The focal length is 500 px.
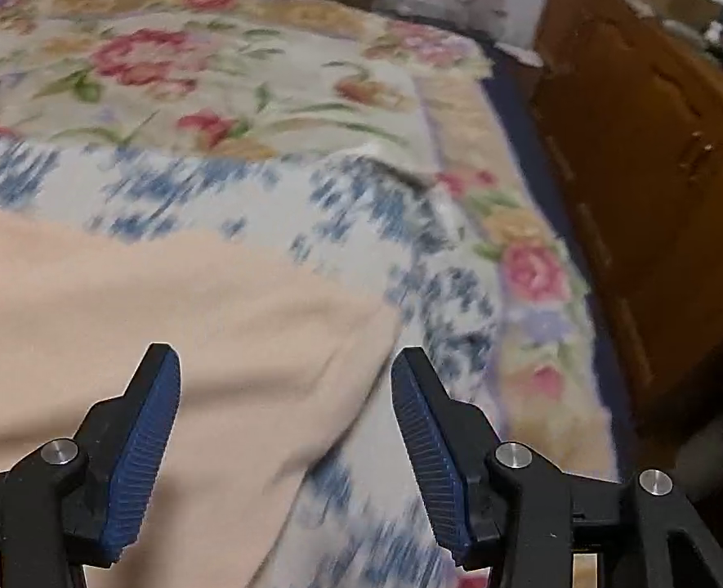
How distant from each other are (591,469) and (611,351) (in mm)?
211

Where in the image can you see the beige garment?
[37, 363]

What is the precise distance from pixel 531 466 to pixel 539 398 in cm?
53.1

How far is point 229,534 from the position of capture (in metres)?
0.15

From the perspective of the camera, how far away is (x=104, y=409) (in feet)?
0.28

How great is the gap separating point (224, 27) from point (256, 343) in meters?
1.05

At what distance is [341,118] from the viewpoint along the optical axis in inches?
33.18

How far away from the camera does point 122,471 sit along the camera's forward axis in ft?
0.24

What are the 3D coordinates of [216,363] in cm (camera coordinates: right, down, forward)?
(-5.7, 2.9, 19.5)

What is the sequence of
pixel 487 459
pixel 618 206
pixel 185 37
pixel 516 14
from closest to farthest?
pixel 487 459, pixel 185 37, pixel 618 206, pixel 516 14

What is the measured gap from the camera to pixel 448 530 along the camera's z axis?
78mm

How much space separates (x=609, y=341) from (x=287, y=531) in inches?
25.33

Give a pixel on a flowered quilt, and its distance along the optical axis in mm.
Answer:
[176,86], 813 mm

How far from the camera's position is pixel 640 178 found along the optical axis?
1202mm

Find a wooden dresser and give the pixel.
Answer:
(698, 192)

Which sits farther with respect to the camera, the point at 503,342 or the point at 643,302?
the point at 643,302

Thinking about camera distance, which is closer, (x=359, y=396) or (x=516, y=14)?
(x=359, y=396)

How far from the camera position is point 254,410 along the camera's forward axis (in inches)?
7.15

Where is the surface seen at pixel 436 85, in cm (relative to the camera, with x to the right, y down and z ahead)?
(17.4, -44.4, 102.2)

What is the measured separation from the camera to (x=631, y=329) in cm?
121.4
